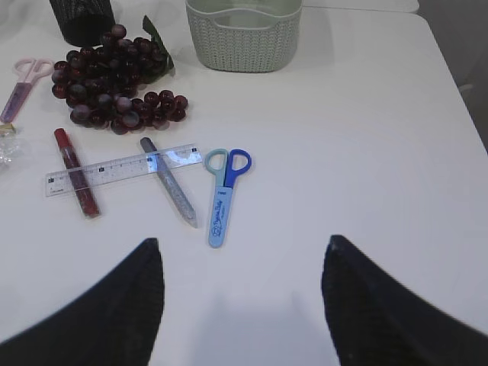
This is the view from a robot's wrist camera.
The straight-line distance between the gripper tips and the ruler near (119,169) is 30.9 cm.
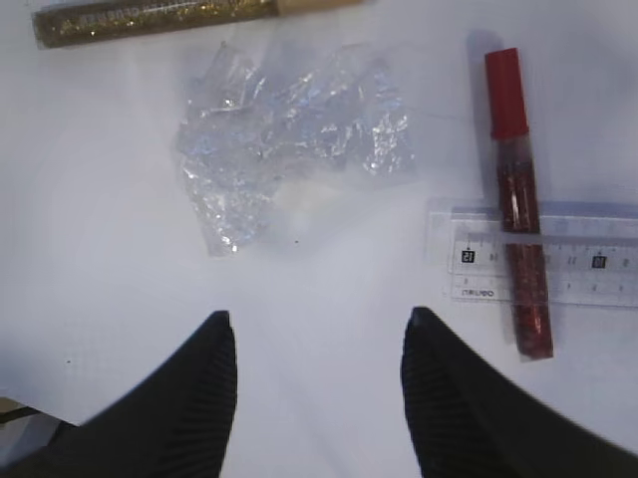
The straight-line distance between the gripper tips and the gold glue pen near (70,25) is 16.0 cm.
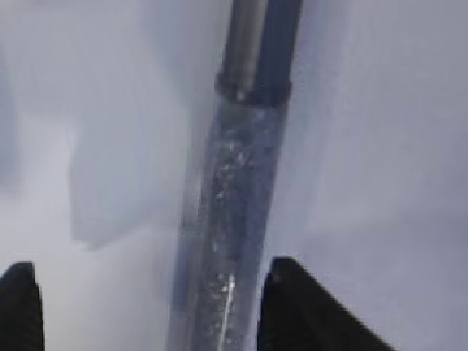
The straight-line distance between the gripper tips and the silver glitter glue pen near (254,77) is 4.3 cm.
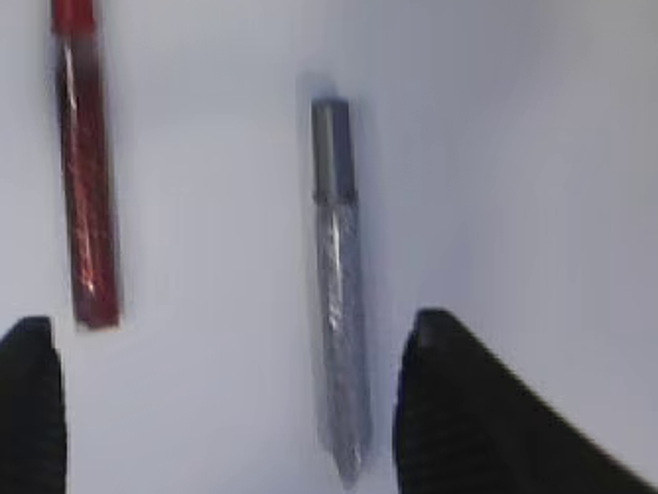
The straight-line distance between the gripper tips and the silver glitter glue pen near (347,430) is 20.9 cm.
